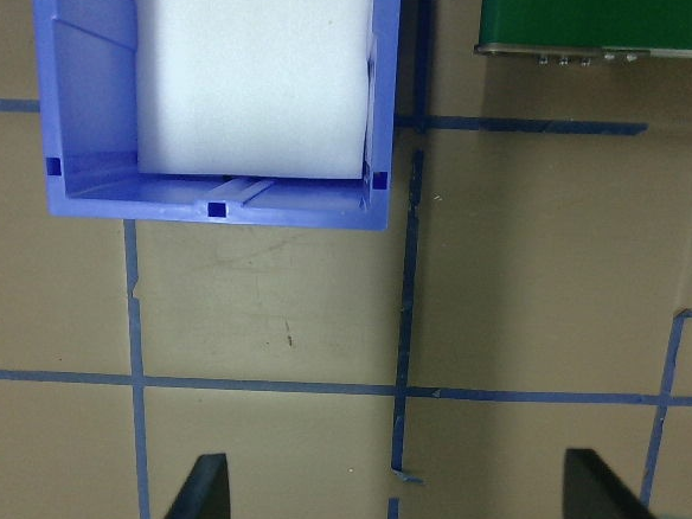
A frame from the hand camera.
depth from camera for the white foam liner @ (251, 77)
Looks like 40.8 cm.
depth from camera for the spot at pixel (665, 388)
Looks like 48.7 cm.
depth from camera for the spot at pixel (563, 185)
Looks like 44.9 cm.
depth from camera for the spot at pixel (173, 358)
Looks like 49.6 cm.
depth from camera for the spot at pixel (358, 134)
Looks like 41.5 cm.
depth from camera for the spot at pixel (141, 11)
Looks like 39.9 cm.
